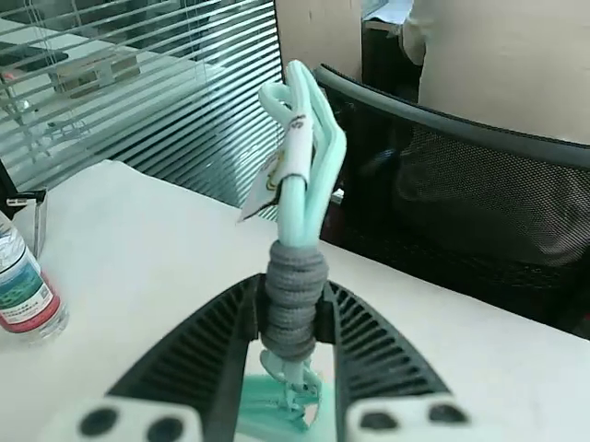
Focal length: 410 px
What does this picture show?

A black gripper holds a pale green looped item with a grey band around it above a white table, with a bottle, window blinds and a black chair nearby.

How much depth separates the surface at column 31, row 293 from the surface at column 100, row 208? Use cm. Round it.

Approx. 24 centimeters.

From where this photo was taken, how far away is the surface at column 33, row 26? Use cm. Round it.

Approx. 65 centimeters.

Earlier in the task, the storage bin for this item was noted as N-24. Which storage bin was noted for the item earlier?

The storage bin noted earlier was N-24.

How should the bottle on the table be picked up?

Grip it gently around its sides and keep it upright so it doesn't get squashed or tip over.

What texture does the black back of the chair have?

A fine mesh

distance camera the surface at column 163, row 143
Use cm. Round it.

Approx. 94 centimeters.

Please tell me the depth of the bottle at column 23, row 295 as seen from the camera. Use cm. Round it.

Approx. 42 centimeters.

